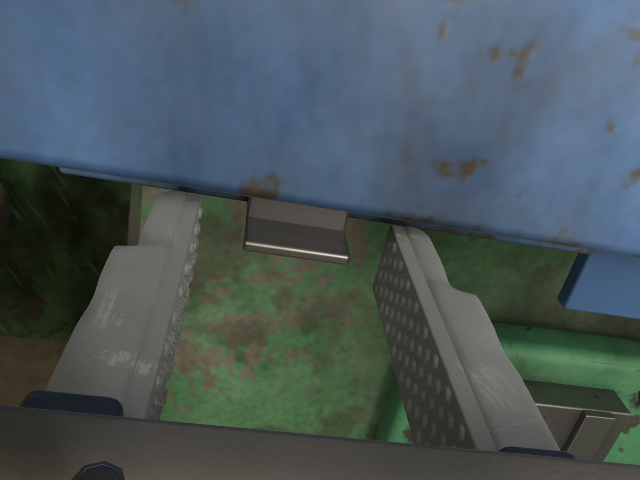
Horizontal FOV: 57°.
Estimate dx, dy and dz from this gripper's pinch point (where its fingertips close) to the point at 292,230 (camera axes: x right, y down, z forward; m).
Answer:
(0.000, -0.003, -0.004)

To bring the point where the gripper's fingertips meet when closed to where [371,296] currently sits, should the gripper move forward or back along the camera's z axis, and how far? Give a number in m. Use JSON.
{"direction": "forward", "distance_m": 0.183}

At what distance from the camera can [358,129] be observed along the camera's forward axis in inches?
4.98

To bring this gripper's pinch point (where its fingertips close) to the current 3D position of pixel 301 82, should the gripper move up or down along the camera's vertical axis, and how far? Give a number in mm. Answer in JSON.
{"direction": "up", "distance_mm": 33}

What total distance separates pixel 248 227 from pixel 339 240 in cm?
2.3

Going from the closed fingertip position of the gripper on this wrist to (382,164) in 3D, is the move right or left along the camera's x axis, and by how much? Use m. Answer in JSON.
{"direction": "right", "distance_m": 0.021}

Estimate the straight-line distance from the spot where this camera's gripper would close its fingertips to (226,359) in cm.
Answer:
21.5

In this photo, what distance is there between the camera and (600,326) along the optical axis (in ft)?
1.175

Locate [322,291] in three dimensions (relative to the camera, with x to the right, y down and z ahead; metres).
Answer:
(0.001, 0.029, 0.332)

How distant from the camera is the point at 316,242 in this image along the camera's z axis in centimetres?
14.5

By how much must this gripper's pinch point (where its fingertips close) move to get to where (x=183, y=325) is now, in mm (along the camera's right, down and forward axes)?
(-70, 48, 184)

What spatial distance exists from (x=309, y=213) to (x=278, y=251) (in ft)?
0.052

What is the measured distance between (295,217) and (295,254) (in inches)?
0.54

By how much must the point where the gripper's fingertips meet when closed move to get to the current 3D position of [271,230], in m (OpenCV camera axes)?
(-0.005, -0.003, -0.006)

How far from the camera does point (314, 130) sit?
0.414 ft

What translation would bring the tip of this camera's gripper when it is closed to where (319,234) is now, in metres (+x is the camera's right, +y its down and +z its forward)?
(0.007, -0.002, -0.003)

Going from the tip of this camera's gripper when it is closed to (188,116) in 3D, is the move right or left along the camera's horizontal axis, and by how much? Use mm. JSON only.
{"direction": "left", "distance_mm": 20}

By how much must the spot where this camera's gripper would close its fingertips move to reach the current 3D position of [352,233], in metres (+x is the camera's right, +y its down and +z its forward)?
(0.025, -0.004, 0.163)

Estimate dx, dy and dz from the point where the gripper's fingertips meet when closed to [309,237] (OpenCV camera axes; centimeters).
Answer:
(0.5, -0.1, -0.5)

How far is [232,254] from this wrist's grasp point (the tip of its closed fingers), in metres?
0.169
